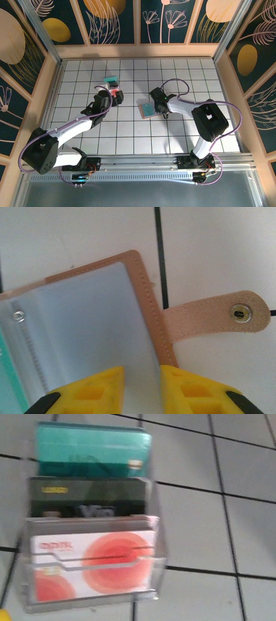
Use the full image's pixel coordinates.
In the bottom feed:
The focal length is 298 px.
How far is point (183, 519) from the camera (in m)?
0.306
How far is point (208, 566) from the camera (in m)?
0.282
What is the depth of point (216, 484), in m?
0.348
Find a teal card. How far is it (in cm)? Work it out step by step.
Location: (92, 448)
Edge pixels: (35, 448), (150, 453)
Apparent size = sqrt((150 - 35)**2 + (453 - 448)**2) = 115 px
True size ~ 9.2 cm
Distance from the camera = focal length * true size / apparent size = 298 * 9.2 / 115 = 23.8 cm
